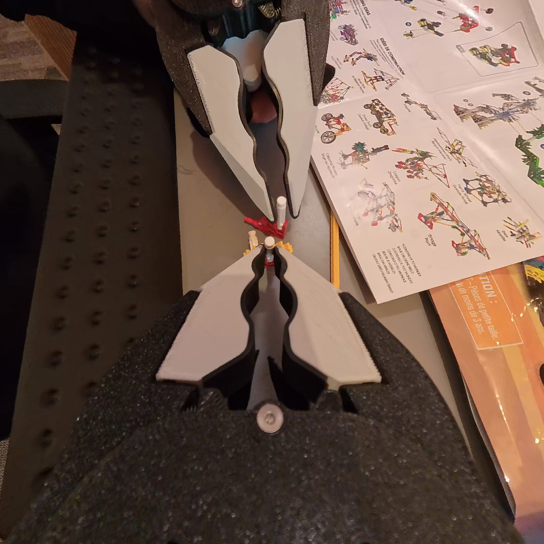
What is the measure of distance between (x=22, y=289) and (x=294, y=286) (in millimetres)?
241

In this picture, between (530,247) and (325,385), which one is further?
(530,247)

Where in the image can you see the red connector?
(266, 225)

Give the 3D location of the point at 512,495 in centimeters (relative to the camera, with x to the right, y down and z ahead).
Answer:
(12.6, 11.7, 12.0)

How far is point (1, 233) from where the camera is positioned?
0.620 ft

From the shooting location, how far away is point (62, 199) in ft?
0.603

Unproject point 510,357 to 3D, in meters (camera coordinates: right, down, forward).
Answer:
(0.147, 0.053, 0.141)

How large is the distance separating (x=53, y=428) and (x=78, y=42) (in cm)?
36.1

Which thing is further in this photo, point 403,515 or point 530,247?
point 530,247

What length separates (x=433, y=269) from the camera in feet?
0.524

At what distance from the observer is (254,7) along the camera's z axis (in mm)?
122

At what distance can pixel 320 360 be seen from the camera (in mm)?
68

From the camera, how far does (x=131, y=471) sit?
0.043 m

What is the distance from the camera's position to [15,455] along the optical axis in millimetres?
129

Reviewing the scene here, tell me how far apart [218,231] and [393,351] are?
15.9 cm

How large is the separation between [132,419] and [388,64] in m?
0.360

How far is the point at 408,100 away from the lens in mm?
218

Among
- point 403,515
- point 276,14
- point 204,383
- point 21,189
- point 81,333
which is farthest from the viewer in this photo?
point 21,189
